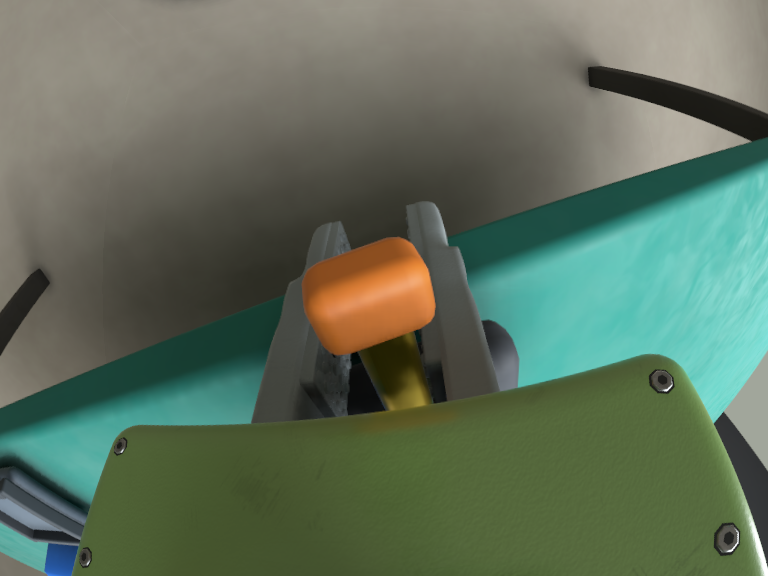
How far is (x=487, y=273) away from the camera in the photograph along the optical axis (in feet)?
0.440

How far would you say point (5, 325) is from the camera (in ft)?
1.720

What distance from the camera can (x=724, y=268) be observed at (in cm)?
18.9

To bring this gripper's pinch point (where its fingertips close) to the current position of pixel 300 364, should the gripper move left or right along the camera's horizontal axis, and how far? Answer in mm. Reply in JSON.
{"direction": "left", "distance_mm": 17}

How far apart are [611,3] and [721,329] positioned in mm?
981

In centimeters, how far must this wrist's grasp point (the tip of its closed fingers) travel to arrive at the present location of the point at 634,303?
15.2

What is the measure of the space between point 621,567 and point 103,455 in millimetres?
228

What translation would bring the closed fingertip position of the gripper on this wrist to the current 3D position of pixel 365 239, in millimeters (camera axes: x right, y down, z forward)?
(-47, -98, 784)

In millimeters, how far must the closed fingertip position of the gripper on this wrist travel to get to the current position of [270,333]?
64

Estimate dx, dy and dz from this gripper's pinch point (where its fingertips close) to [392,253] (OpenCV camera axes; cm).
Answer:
(0.3, 2.3, -9.1)

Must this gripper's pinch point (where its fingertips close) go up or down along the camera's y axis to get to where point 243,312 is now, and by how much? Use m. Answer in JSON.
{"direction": "down", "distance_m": 0.039}

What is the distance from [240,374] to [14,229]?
1.108 m

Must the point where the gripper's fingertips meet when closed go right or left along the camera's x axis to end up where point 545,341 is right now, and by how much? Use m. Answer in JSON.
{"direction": "right", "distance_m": 0.082}

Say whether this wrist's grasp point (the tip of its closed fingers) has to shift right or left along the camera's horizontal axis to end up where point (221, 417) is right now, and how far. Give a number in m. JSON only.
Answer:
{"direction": "left", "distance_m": 0.071}

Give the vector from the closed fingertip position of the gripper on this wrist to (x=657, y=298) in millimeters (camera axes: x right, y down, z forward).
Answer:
(170, 34, 32)

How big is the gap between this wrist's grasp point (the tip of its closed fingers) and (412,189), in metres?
0.768

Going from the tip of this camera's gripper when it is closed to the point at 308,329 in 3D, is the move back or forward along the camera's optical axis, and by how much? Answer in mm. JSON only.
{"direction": "back", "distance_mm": 57}

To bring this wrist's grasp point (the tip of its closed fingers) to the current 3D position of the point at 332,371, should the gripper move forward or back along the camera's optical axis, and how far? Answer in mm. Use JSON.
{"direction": "back", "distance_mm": 57}

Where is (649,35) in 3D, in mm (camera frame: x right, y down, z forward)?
(839, -798, 708)

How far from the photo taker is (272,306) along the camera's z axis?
150mm
